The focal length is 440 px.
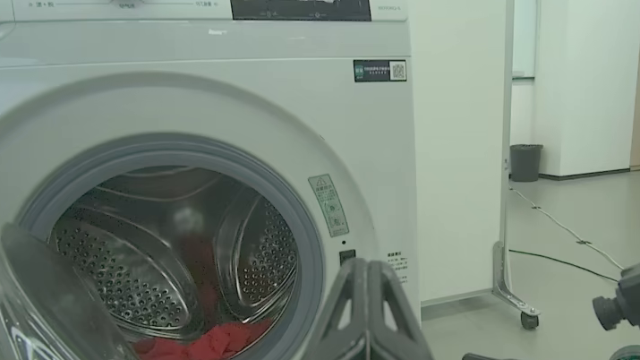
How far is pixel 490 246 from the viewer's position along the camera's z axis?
119.8 centimetres

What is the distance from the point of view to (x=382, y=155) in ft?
1.526

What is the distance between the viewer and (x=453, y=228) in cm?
116.1

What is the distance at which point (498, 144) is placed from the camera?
1166 millimetres

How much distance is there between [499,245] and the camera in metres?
1.216

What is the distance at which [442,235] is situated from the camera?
115.5 cm

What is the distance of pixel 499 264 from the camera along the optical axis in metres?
1.224

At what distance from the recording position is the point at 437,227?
1148mm

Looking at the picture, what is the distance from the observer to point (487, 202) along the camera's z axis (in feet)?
3.861
